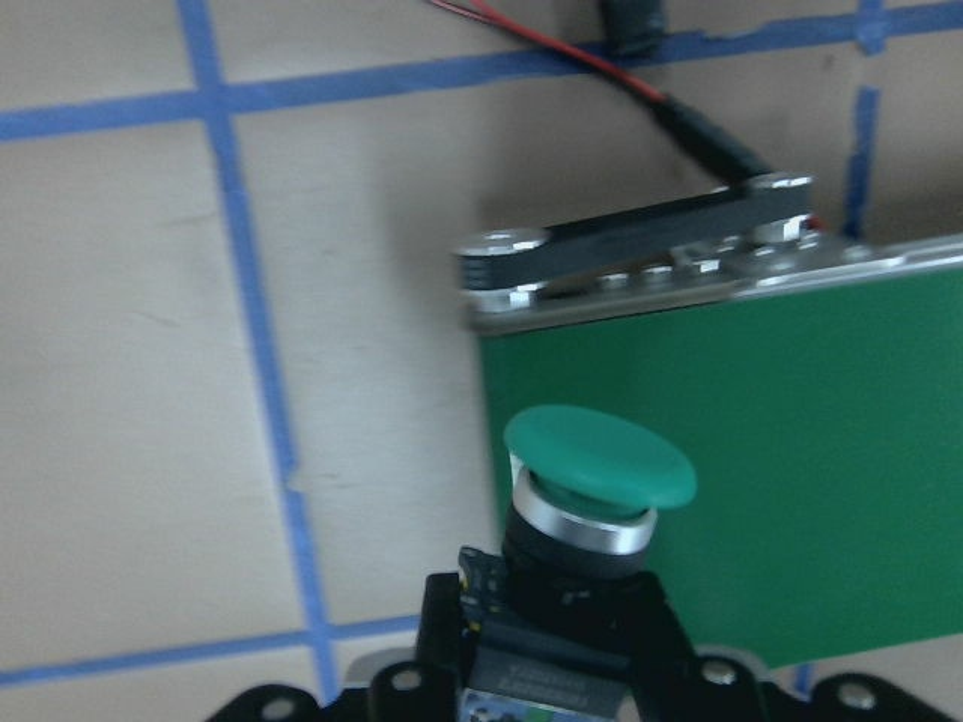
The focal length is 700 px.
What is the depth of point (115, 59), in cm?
24.0
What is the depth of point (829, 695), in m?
0.10
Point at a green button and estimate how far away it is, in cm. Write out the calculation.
Position in the image: (599, 465)
Opposite edges: (504, 437), (693, 493)
Apparent span = sqrt((693 - 504)^2 + (493 - 437)^2) = 197 px
Physical span: about 4.3 cm
Distance = focal length * physical span / apparent span = 700 * 4.3 / 197 = 15.3 cm
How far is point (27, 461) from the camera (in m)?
0.29
